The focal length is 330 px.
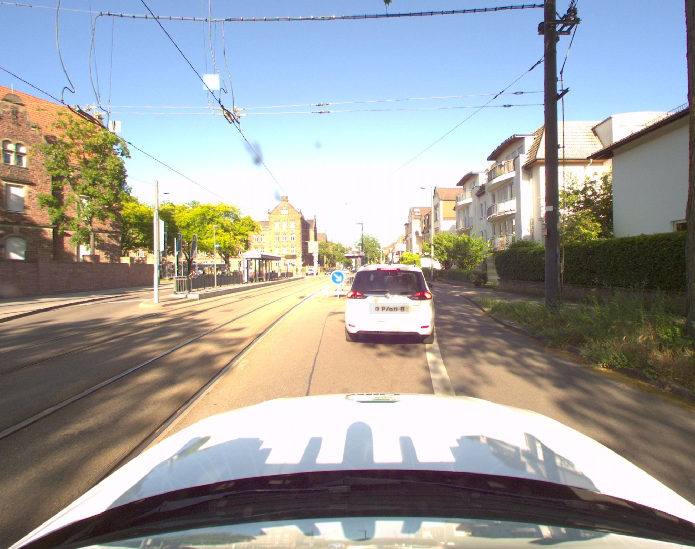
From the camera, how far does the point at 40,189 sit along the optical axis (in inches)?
1337

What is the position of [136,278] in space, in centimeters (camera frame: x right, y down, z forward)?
(-1943, 35, 3246)

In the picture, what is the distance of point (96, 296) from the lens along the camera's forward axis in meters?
22.5

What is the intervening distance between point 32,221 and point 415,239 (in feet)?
178

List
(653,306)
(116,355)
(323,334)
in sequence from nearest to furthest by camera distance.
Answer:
1. (653,306)
2. (116,355)
3. (323,334)

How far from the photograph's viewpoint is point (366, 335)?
21.0 ft

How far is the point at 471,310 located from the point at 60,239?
41.4 m

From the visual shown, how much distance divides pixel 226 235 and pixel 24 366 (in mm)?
50130

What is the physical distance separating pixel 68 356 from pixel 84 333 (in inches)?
117

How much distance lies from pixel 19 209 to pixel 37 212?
44.8 inches

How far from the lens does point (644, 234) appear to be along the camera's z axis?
9.13m

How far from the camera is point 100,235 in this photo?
38.6m

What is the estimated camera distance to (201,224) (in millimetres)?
55903

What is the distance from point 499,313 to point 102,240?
125ft

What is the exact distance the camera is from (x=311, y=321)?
9.88 m

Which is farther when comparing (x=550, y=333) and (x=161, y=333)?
(x=161, y=333)

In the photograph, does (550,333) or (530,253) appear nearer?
(550,333)

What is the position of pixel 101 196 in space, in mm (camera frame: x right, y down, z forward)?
(-22512, -7105, 32198)

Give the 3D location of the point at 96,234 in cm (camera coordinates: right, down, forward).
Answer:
(-2713, -438, 3818)

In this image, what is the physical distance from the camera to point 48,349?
7.43m

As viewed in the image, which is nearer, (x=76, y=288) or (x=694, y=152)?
(x=694, y=152)

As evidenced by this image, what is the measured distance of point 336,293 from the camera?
1800 centimetres

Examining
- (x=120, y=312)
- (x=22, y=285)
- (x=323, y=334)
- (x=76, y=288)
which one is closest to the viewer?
(x=323, y=334)
